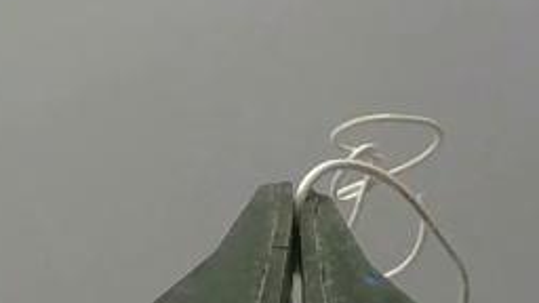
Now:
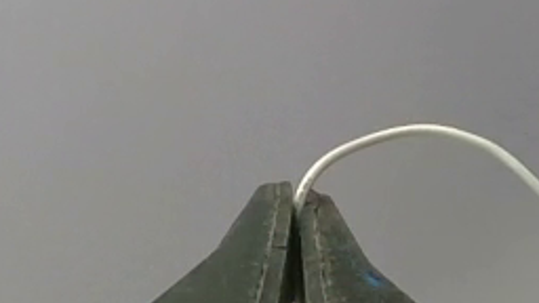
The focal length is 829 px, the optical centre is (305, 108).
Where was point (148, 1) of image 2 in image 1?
[403, 161]
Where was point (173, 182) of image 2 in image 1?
out of view
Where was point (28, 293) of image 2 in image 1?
out of view
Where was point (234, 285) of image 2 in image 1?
on the gripper
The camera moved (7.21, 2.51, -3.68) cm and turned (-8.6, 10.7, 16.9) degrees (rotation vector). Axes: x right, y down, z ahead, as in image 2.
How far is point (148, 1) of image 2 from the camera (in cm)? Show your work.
In image 1: (403, 161)
Lens distortion: small
Without the rotation = (403, 161) rotated by (8.6, -10.7, -16.9) degrees = (242, 30)
Disparity in x = 242 - 148 = 94 px
Pixels from centre = 242 - 305 = -63 px
Depth = (focal length * move right - pixels from centre * move ahead) / disparity = (829 * 7.21 - (-63) * (-3.68)) / 94 = (5977.09 - 231.84) / 94 = 5745.25 / 94 = 61.1 cm
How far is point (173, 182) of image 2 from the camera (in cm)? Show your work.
In image 1: out of view, so can't triangulate
Depth by eye ~ 60.5 cm
